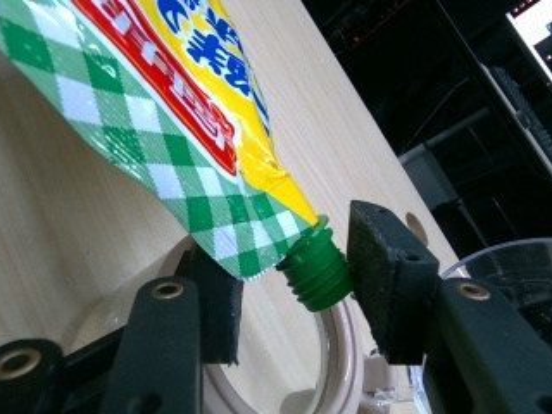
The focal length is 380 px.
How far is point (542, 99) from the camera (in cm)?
147.6
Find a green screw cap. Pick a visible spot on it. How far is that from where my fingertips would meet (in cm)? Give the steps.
Where the fingertips would meet: pixel (292, 228), depth ≈ 11.2 cm
Green screw cap: pixel (318, 269), depth ≈ 9.5 cm
Forward = object depth - fingertip depth = 9.5 - 11.2 = -1.7 cm
Right of the fingertips ≈ 0.5 cm
Down from the fingertips ≈ 0.9 cm
Distance = √(forward² + right² + down²) = √((-1.7)² + 0.5² + 0.9²) = 2.0 cm
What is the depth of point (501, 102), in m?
1.102
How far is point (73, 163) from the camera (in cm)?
19.9
